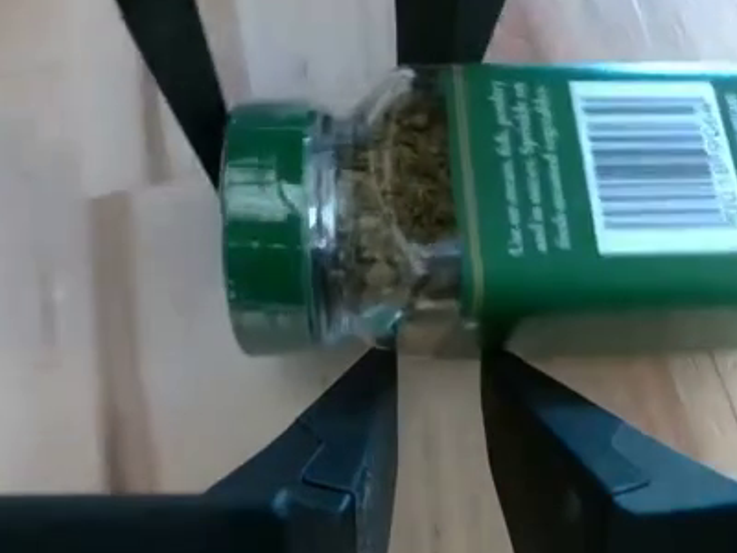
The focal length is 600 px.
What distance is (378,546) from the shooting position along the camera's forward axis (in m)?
0.08

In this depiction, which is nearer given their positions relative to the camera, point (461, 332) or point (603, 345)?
point (461, 332)

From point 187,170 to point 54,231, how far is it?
3.4 centimetres

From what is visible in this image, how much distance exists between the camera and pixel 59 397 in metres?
0.13

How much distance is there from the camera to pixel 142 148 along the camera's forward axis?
0.15 metres

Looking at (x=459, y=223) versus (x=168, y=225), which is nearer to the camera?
(x=459, y=223)

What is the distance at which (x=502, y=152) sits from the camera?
0.09 meters

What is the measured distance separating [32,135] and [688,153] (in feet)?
0.49

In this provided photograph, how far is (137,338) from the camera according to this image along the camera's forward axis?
0.433 ft

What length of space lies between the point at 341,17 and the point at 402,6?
5.9 centimetres

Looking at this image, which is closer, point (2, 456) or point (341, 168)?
point (341, 168)

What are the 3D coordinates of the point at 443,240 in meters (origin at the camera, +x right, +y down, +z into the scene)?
(0.010, -0.005, 0.082)

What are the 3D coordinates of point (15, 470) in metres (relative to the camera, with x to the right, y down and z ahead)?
(-0.072, 0.039, 0.123)

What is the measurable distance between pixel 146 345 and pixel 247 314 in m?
0.05

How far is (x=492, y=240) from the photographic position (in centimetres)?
8.1

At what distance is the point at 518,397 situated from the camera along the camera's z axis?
0.271 feet

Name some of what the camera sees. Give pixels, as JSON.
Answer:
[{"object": "glass shoulder", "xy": [411, 312]}]

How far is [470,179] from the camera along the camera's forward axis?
0.08m
